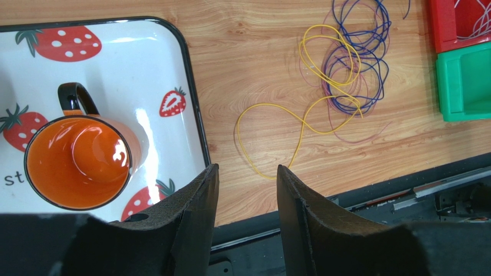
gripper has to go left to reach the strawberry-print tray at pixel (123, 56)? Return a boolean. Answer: true
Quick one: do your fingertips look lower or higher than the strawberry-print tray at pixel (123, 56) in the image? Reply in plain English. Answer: The fingertips are lower in the image.
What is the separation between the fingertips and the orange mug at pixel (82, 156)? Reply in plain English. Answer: Straight-line range from the fingertips to the orange mug at pixel (82, 156): 247 mm.
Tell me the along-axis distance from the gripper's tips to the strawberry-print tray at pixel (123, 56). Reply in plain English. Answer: Along the gripper's pointing direction, the strawberry-print tray at pixel (123, 56) lies ahead of the fingertips by 194 mm.
